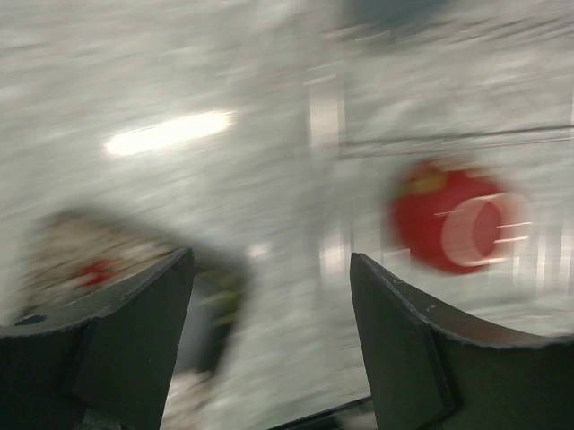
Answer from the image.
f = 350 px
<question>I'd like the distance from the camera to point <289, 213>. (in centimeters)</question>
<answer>Approximately 34.8 cm</answer>
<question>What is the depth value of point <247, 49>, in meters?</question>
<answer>Approximately 0.314 m</answer>
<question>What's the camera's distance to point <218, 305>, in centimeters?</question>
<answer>Approximately 34.5 cm</answer>
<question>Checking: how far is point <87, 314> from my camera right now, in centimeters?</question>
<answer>Approximately 7.9 cm</answer>
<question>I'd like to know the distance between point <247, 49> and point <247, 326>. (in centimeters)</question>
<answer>Approximately 26.9 cm</answer>
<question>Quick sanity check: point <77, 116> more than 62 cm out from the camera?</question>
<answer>Nope</answer>
